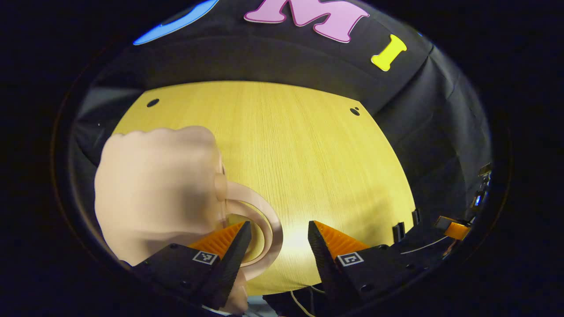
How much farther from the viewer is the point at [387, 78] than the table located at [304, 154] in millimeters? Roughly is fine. 76 millimeters
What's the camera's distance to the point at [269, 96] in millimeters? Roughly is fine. 416 millimeters
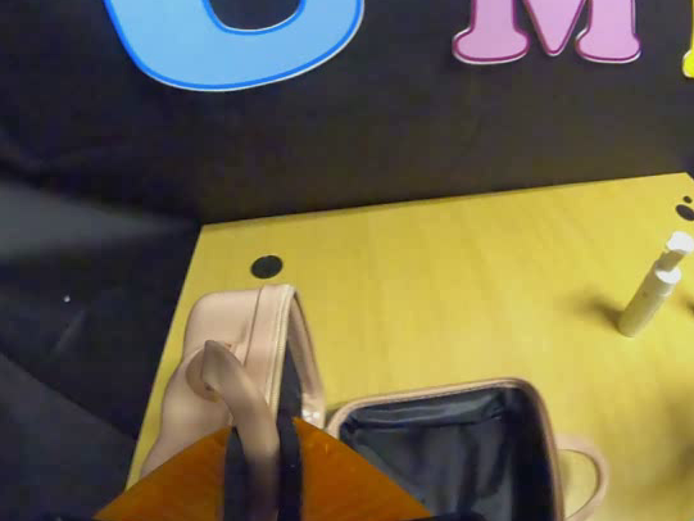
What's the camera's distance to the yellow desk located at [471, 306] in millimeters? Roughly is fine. 606 millimeters
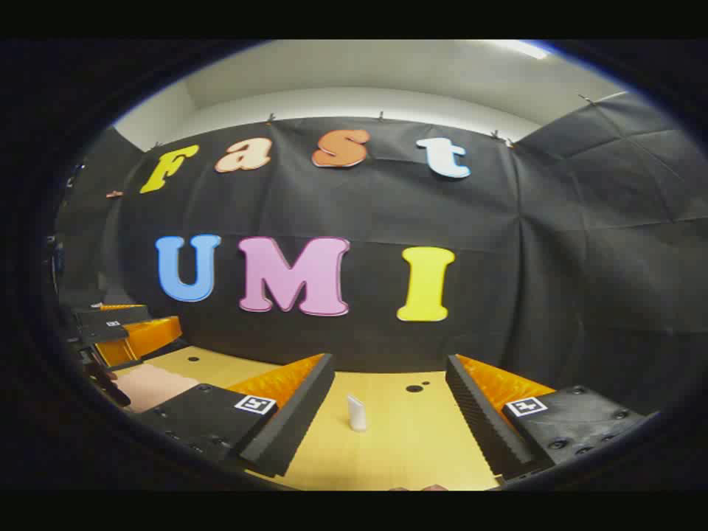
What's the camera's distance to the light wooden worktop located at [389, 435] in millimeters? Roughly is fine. 371 millimeters
